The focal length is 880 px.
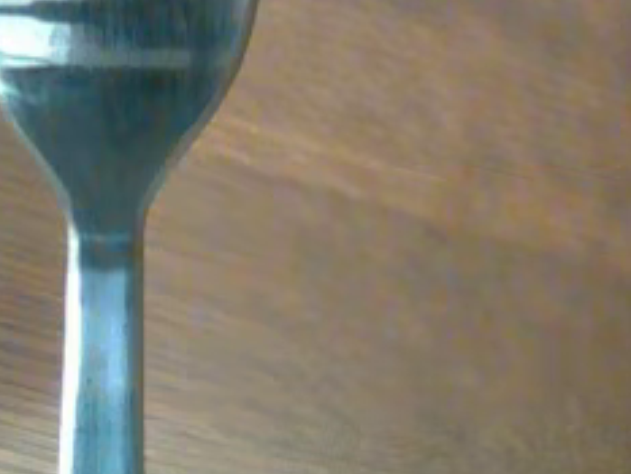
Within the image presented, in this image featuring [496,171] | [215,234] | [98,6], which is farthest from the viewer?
[496,171]

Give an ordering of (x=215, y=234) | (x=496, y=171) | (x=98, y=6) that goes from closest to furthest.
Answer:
1. (x=98, y=6)
2. (x=215, y=234)
3. (x=496, y=171)

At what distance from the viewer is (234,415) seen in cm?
19.4

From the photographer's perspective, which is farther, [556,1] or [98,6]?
[556,1]

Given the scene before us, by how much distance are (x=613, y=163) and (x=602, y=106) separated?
1.3 centimetres

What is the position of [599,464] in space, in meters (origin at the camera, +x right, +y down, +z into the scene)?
(0.064, 0.053, 0.222)

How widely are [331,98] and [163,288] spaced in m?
0.056

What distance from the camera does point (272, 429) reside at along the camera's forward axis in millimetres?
197

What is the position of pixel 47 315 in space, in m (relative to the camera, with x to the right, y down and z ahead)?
(-0.057, 0.017, 0.181)

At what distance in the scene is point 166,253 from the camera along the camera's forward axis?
19.0 centimetres

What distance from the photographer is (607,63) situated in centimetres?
22.8

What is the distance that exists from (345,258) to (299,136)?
0.029m

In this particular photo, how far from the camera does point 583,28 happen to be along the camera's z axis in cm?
22.7

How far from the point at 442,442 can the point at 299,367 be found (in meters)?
0.038

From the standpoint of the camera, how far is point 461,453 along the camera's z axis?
211mm

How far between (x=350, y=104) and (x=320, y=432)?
0.240ft

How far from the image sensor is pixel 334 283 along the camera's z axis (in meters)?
0.203

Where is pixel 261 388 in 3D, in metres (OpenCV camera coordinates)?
(-0.012, 0.034, 0.196)

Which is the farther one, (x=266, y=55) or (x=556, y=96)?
(x=556, y=96)

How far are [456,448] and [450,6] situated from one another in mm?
100

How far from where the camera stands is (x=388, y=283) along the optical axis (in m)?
0.207

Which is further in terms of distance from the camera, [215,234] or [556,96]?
[556,96]

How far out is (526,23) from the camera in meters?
0.222
